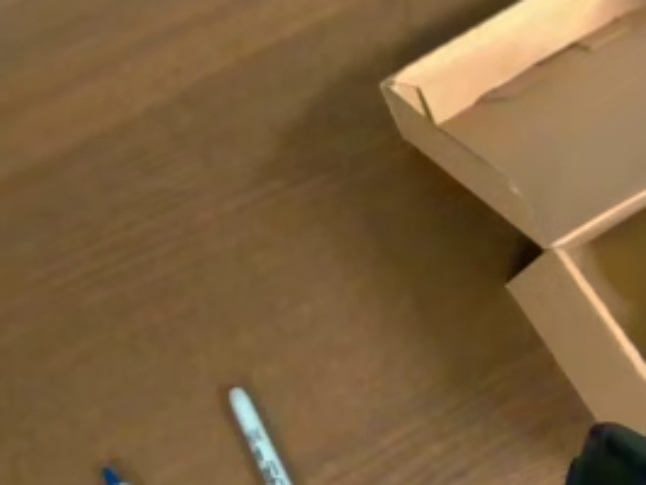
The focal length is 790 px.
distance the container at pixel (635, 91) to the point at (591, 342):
13.1 centimeters
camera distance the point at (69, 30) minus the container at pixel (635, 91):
8.7 centimeters
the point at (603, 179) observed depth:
37.3 centimeters
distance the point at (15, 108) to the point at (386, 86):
24.0 centimeters
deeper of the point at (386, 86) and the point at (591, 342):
the point at (386, 86)
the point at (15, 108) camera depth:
49.4 centimeters
